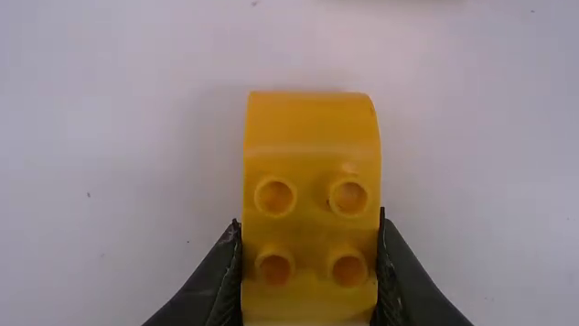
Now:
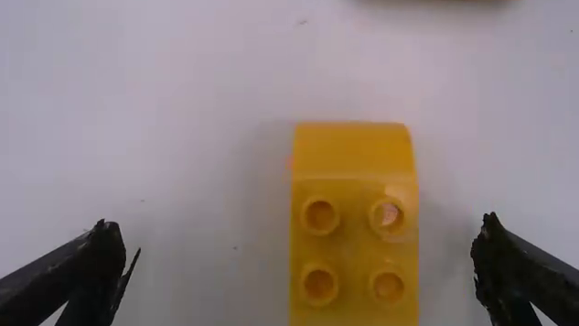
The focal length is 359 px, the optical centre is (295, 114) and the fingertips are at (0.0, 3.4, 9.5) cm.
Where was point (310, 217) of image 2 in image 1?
[264, 198]
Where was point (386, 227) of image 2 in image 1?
[347, 208]
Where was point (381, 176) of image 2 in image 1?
[342, 152]
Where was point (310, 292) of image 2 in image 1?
[265, 280]
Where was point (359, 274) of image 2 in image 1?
[317, 258]
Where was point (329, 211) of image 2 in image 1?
[286, 193]
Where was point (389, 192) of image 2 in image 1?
[350, 171]
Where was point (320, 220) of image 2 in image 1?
[275, 201]
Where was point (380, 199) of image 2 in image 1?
[341, 178]
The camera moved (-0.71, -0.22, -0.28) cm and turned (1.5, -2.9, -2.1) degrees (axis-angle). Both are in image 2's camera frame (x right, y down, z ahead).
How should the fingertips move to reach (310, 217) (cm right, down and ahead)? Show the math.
Match in image 1: (264, 198)
Lens distortion: small
Without the rotation = (264, 198) rotated by (-1.5, 2.9, 2.1) degrees = (279, 207)
Disparity in x = 279 - 310 = -31 px
Pixels from centre = 279 - 295 = -16 px
Depth = (focal length * move right - pixels from centre * move ahead) / disparity = (359 * (-0.71) - (-16) * (-0.28)) / (-31) = (-254.89 - 4.48) / (-31) = -259.37 / (-31) = 8.4 cm
Right of the camera = (x - centre x) * depth / focal length = (310 - 295) * 8.4 / 359 = 0.4 cm
Down from the camera = (y - centre y) * depth / focal length = (217 - 114) * 8.4 / 359 = 2.4 cm
From the fingertips = (right, down, depth) - fingertips = (0.4, 2.4, 8.4) - (0.0, 3.4, 9.5) = (0.4, -1.0, -1.1) cm
Is that point where the fingertips would close? maybe
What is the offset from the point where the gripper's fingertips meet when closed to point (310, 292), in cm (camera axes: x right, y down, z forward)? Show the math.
Match in image 1: (265, 280)
Lens distortion: small
Without the rotation = (265, 280) rotated by (-1.5, 2.9, 2.1) degrees = (277, 290)
Disparity in x = 277 - 310 = -33 px
Pixels from centre = 277 - 295 = -18 px
Depth = (focal length * move right - pixels from centre * move ahead) / disparity = (359 * (-0.71) - (-18) * (-0.28)) / (-33) = (-254.89 - 5.04) / (-33) = -259.93 / (-33) = 7.9 cm
Right of the camera = (x - centre x) * depth / focal length = (310 - 295) * 7.9 / 359 = 0.3 cm
Down from the camera = (y - centre y) * depth / focal length = (292 - 114) * 7.9 / 359 = 3.9 cm
From the fingertips = (right, down, depth) - fingertips = (0.3, 3.9, 7.9) - (0.0, 3.4, 9.5) = (0.3, 0.5, -1.6) cm
Is that point where the fingertips would close? yes
